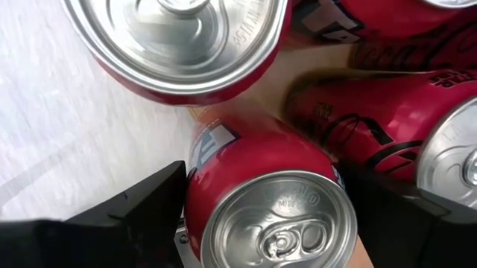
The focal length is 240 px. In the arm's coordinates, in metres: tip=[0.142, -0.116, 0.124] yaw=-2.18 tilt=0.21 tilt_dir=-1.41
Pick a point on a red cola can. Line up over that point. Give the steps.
Red cola can: pixel (269, 212)
Where the gripper would land: (259, 174)
Error right in the picture ≈ -0.004 m
Error up in the picture ≈ -0.001 m
Picture right, in the arm's axes = (cos(yaw), sin(yaw)) = (cos(-2.18), sin(-2.18)) = (-0.572, -0.820)
Picture up, in the arm's axes = (-sin(yaw), cos(yaw)) = (0.820, -0.572)
Move = error right · picture right + error up · picture up = -0.004 · (-0.572, -0.820) + (-0.001) · (0.820, -0.572) = (0.001, 0.004) m
Target = tip + move = (0.142, -0.116) + (0.001, 0.004) = (0.143, -0.112) m
Length of the move = √(0.001² + 0.004²) = 0.004 m
Lined up before the move (within 0.02 m)? 0.004 < 0.02, so yes
